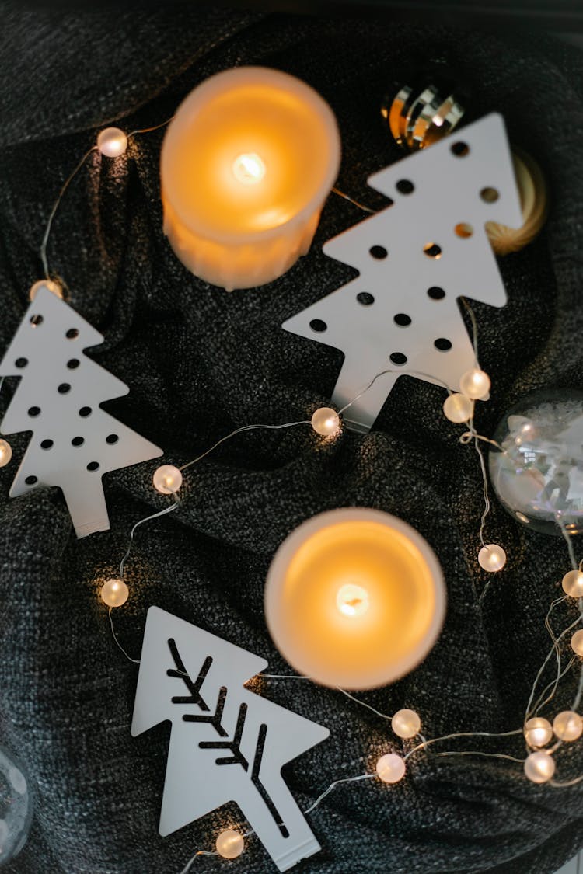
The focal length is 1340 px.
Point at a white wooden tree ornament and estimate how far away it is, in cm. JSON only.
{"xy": [419, 268], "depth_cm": 55.7}
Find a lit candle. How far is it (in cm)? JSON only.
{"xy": [246, 175], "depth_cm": 52.7}
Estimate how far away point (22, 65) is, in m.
0.572
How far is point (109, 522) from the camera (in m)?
0.608
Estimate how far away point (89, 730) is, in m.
0.589
